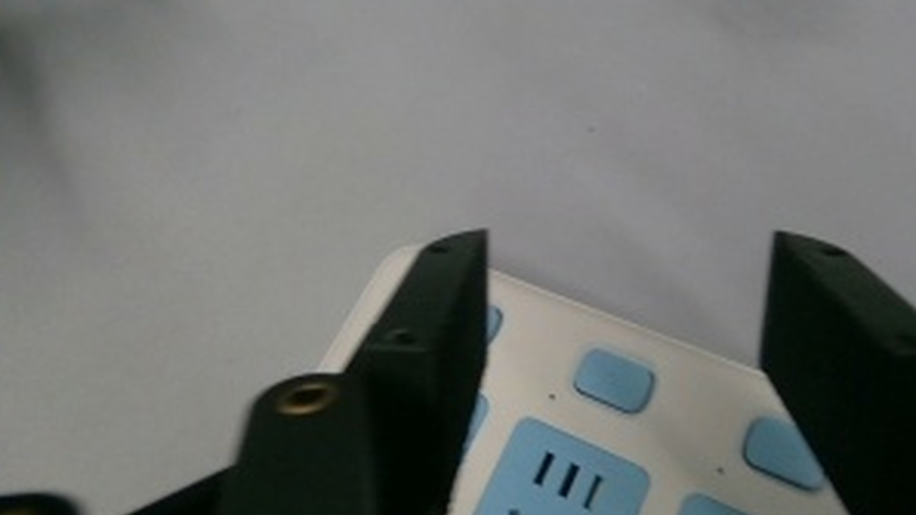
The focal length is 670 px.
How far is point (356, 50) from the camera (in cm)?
27.5
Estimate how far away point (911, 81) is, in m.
0.218
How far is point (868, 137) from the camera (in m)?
0.212
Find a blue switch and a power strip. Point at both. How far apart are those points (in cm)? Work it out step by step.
Blue switch: at (612, 377), depth: about 16.3 cm
Power strip: at (646, 491), depth: about 14.9 cm
Gap in the image plane: about 2.3 cm
Depth gap = 16.3 - 14.9 = 1.4 cm
Total distance = sqrt(gap in the image plane^2 + depth gap^2) = sqrt(2.3^2 + 1.4^2) = 2.7 cm
